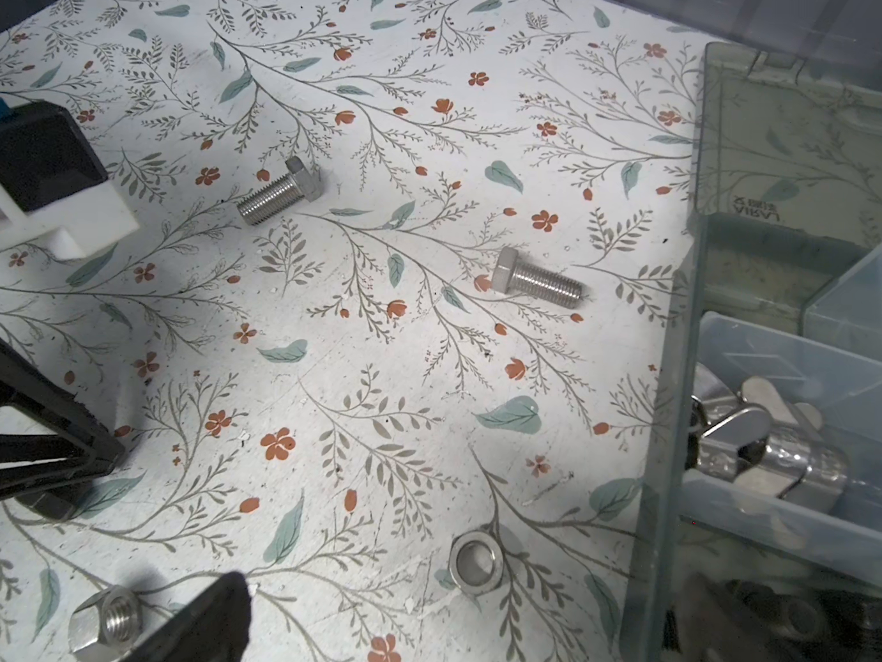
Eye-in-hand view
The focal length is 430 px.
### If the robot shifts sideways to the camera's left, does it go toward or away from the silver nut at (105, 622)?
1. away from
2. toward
2.

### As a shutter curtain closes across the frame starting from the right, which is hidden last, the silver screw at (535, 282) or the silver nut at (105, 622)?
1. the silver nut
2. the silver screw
1.

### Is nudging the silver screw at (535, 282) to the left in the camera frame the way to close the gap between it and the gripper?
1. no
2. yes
2.

